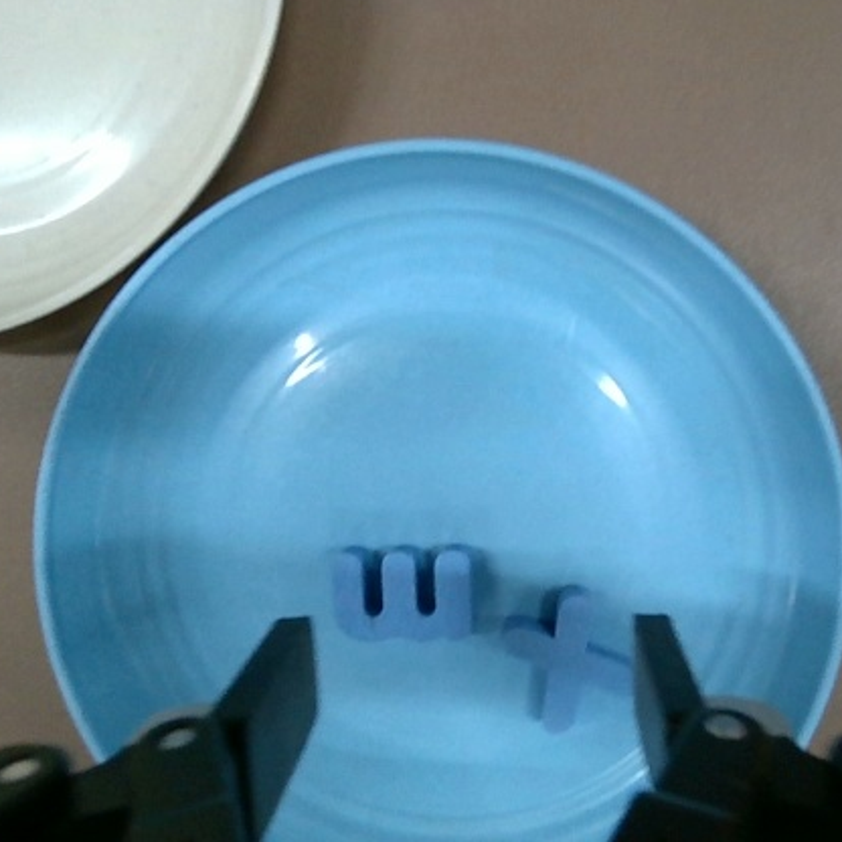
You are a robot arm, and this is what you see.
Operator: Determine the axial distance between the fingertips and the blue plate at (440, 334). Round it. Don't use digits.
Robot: five centimetres
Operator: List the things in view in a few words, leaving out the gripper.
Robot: Two plates, two letter-like pieces, brown surface
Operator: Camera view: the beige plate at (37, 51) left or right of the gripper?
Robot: left
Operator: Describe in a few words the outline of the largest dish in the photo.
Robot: Round, like a circle
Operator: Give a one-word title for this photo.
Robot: Tableware
